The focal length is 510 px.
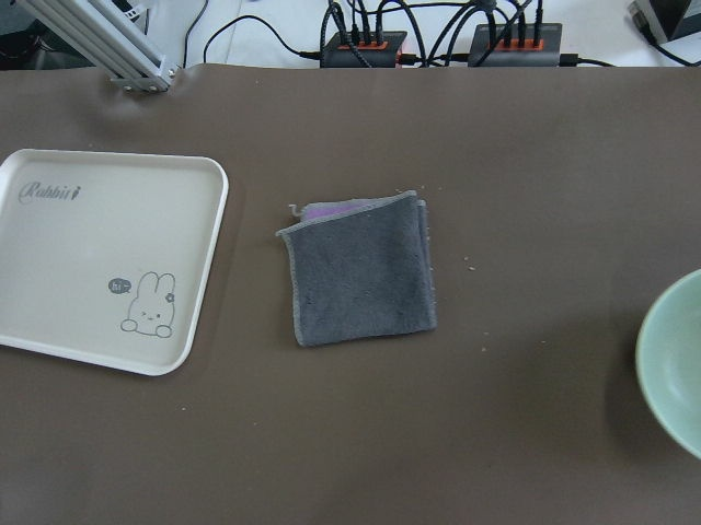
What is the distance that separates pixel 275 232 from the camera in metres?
0.487

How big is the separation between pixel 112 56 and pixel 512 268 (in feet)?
1.445

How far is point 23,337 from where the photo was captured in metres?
0.538

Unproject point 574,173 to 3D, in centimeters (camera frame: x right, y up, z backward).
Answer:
(18.6, 7.4, -42.4)

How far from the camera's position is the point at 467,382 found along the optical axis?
0.408 meters

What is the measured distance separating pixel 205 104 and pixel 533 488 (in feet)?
1.571

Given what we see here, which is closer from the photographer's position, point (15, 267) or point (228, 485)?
point (228, 485)

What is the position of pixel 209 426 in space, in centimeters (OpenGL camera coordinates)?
(-12.9, -15.0, -45.9)

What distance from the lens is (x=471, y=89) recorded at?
0.467 metres

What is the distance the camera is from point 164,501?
0.454 metres

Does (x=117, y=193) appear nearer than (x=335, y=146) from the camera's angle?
No

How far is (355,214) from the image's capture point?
1.501 feet

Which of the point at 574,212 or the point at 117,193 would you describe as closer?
the point at 574,212

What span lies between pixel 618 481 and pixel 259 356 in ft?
0.993

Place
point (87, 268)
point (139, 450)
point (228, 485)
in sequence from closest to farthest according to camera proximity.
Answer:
point (228, 485)
point (139, 450)
point (87, 268)

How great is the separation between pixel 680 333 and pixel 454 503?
0.685ft

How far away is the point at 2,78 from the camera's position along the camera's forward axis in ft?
2.113

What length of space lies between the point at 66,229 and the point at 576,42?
59.5 centimetres

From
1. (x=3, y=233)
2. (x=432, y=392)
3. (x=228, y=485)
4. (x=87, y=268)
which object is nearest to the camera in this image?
(x=432, y=392)

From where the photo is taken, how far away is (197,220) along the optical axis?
513 mm

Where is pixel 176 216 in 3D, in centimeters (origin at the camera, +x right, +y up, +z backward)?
(-18.0, 4.6, -52.0)

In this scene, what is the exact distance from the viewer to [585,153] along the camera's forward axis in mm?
425

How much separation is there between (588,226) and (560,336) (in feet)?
0.304
